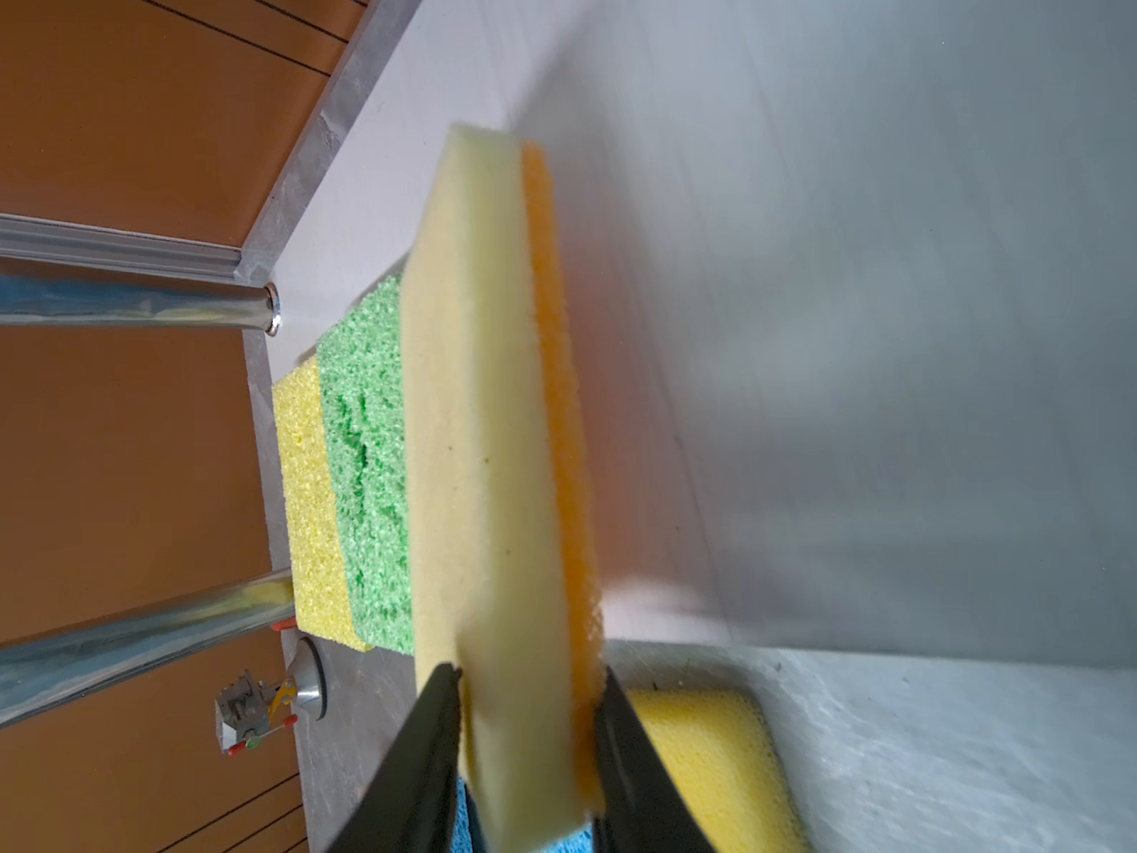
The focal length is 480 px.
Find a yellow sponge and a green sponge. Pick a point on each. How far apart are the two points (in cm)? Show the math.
Yellow sponge: at (310, 499), depth ≈ 22.6 cm
Green sponge: at (358, 350), depth ≈ 17.2 cm
Difference in the image plane ≈ 7.2 cm
Depth difference = 22.6 - 17.2 = 5.4 cm
Total distance = √(difference in the image plane² + depth difference²) = √(7.2² + 5.4²) = 9.0 cm
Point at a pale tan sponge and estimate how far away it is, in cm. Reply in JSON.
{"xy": [500, 522], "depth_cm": 8.1}
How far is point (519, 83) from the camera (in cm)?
13.2
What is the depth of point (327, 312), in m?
0.238
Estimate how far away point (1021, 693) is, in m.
0.115
